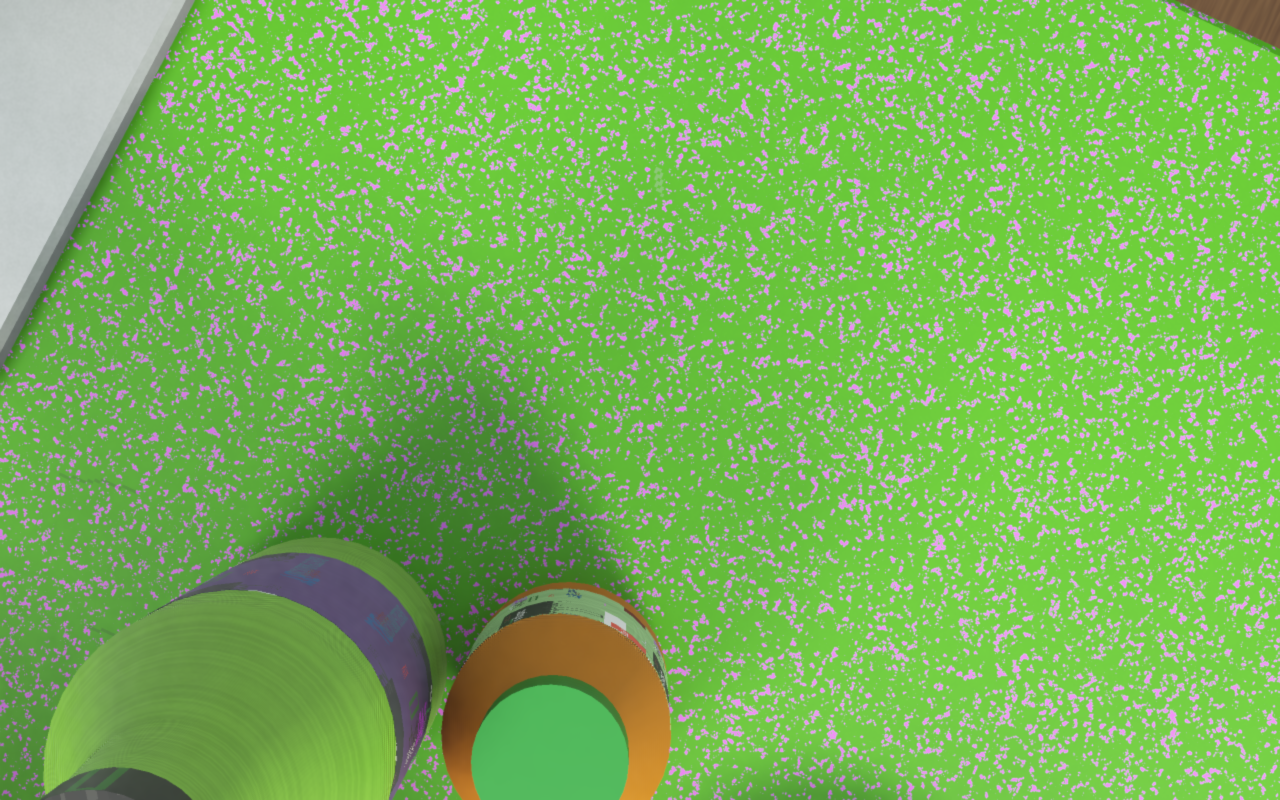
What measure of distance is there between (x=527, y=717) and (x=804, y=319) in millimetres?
144

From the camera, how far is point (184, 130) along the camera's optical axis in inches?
21.70

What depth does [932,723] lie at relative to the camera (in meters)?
0.56

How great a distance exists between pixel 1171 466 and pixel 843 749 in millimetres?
102

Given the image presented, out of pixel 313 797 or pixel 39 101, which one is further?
pixel 39 101

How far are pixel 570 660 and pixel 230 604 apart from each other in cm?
7.9

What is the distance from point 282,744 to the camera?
38.7 centimetres

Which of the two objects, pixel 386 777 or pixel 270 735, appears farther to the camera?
pixel 386 777

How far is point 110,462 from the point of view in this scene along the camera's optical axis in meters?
0.55

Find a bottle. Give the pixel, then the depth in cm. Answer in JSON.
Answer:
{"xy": [560, 702], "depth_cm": 44.8}

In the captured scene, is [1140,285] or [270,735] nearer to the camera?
[270,735]

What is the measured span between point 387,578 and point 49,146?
0.13 meters

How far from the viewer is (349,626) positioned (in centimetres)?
44.7

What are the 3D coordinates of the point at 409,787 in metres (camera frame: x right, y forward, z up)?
(-0.054, 0.555, -0.091)

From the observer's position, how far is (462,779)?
0.47 m

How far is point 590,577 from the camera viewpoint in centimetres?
55.4

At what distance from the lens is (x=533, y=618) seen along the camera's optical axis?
1.599 feet

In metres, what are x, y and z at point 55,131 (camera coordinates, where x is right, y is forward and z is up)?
(-0.134, 0.539, 0.061)
